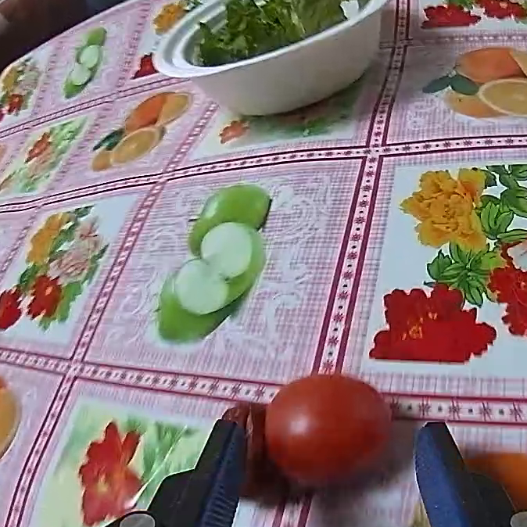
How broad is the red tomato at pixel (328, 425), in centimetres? approx. 3.4 centimetres
